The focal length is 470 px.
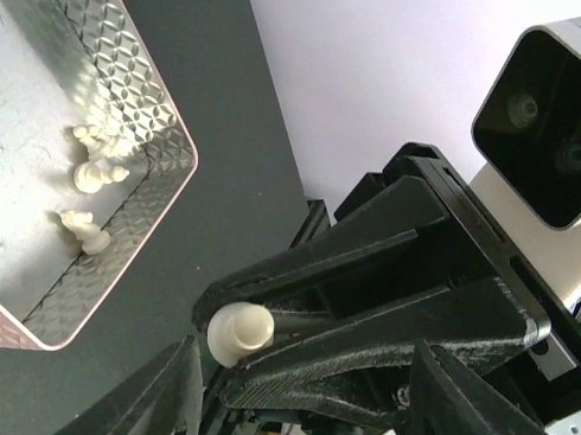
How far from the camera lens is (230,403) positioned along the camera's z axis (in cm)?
10.8

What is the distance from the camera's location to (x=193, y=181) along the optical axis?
0.414 meters

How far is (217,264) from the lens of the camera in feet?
1.449

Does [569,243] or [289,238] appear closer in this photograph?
[569,243]

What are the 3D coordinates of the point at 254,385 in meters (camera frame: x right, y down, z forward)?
(-0.008, 0.037, 0.103)

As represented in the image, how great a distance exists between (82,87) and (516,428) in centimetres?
31.4

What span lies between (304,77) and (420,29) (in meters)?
0.161

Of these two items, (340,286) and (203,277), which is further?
(203,277)

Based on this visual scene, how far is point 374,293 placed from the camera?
165mm

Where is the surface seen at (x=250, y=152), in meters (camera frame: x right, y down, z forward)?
(-0.043, -0.072, 0.510)

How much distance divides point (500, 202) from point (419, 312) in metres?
0.061

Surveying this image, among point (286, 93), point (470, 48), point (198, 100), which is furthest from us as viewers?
point (286, 93)

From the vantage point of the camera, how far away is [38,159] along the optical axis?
273 millimetres

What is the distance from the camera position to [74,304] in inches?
10.15

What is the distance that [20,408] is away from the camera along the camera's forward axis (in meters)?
0.258

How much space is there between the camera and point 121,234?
11.70 inches

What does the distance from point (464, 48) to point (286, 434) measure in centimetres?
48.8

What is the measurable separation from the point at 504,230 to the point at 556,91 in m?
0.055

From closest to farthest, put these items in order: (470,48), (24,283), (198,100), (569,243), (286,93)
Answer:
(569,243) < (24,283) < (198,100) < (470,48) < (286,93)

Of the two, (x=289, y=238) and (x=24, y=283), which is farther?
(x=289, y=238)

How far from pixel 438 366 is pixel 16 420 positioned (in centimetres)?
26.3

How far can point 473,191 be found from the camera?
0.533 feet

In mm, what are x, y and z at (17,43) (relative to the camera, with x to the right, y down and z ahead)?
(-155, -99, 264)
